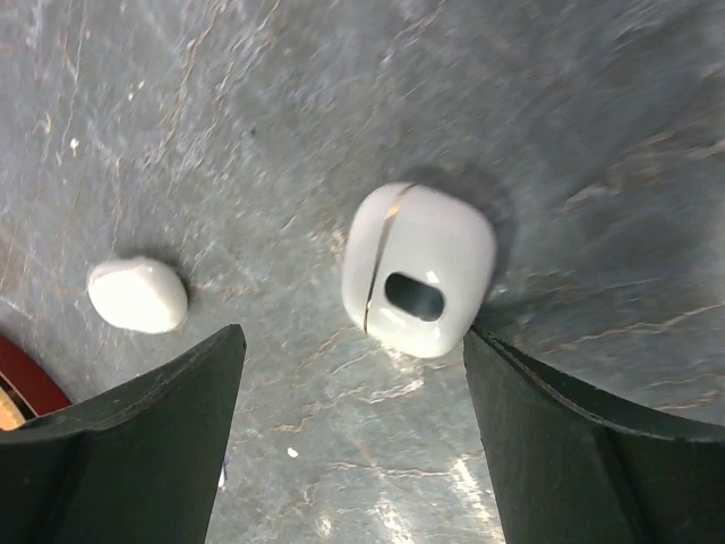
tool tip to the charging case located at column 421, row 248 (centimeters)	4
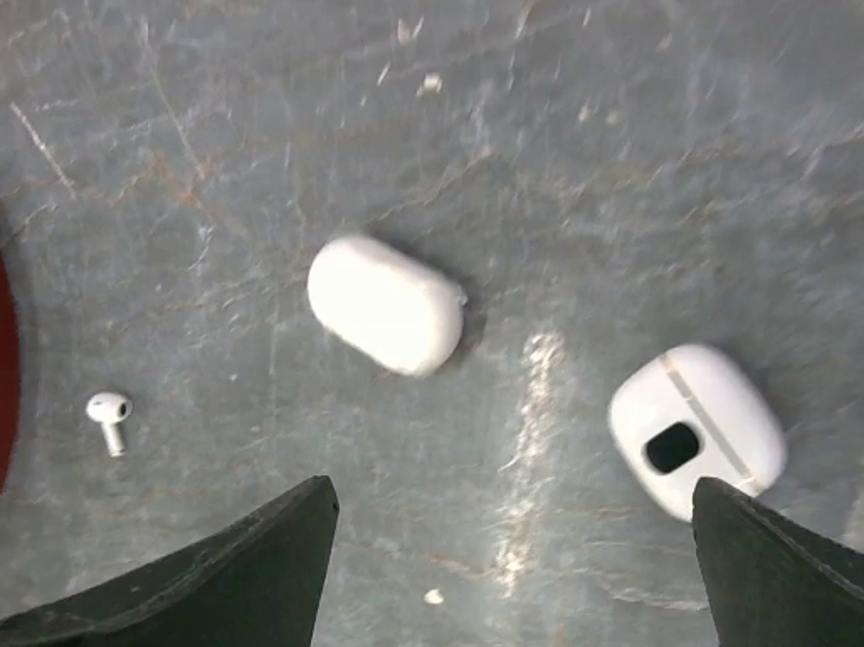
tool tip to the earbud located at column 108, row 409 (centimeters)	26
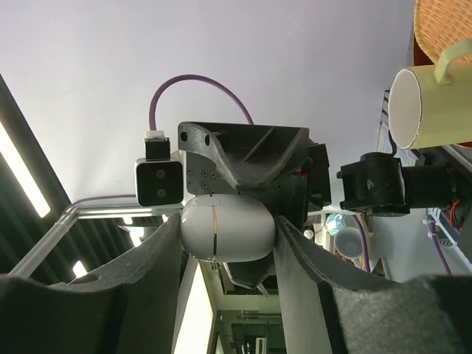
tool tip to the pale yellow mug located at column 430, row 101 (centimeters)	23
